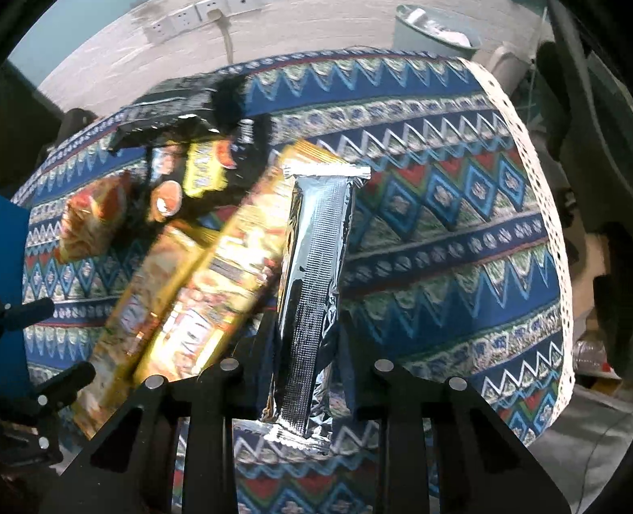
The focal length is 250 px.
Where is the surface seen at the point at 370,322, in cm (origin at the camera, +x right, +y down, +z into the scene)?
(3.5, 4.3, 15.8)

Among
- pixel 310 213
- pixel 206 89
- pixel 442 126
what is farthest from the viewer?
pixel 442 126

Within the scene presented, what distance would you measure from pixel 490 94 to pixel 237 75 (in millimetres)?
247

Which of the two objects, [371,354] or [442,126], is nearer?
[371,354]

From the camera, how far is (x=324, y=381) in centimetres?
9.6

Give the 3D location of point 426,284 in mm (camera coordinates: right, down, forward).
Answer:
(75, 19, 158)

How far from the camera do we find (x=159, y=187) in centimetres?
14.8

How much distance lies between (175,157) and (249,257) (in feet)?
0.326

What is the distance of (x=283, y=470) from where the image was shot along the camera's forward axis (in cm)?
11.9

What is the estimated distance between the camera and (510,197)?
0.150 meters

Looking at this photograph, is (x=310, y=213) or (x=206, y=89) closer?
(x=310, y=213)

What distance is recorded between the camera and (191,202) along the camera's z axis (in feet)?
0.484

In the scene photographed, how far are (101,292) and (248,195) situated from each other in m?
0.169

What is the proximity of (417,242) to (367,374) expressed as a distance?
114mm

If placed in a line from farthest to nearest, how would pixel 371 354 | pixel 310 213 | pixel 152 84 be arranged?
pixel 152 84, pixel 310 213, pixel 371 354

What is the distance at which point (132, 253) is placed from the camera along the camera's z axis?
17.1 centimetres

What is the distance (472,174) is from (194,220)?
0.221 meters

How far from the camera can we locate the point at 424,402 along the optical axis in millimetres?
63

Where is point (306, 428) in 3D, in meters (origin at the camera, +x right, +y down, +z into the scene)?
(-0.004, 0.074, 0.089)

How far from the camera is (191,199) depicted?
146 millimetres

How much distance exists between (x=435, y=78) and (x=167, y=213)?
26.1 cm

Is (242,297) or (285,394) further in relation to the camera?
(242,297)

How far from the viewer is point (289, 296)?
106mm
